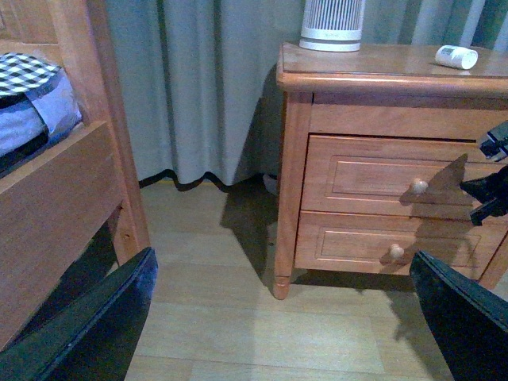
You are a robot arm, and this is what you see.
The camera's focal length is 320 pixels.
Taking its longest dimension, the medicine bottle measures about 61 millimeters.
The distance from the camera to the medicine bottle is 461 millimeters.
